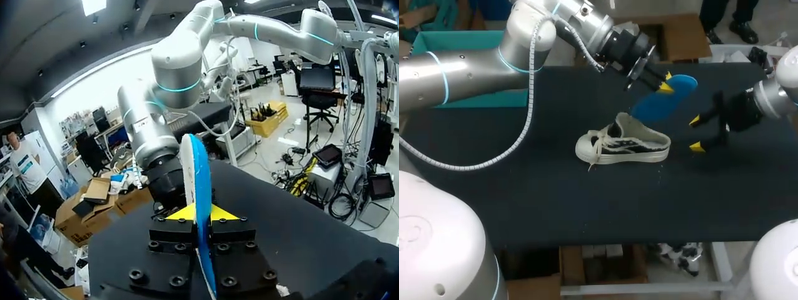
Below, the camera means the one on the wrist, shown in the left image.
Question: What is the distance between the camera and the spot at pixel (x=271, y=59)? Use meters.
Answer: Close to 5.327 meters.

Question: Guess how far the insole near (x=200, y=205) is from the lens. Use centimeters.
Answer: The camera is 9.3 centimeters from the insole near (x=200, y=205).

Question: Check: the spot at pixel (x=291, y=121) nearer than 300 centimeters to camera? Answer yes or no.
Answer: yes

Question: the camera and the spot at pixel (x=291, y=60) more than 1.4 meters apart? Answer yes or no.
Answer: yes

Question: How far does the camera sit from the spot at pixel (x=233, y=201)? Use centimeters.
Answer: Depth: 41.2 centimeters.

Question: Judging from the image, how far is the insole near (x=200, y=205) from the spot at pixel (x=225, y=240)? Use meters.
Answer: My estimate is 0.029 meters.

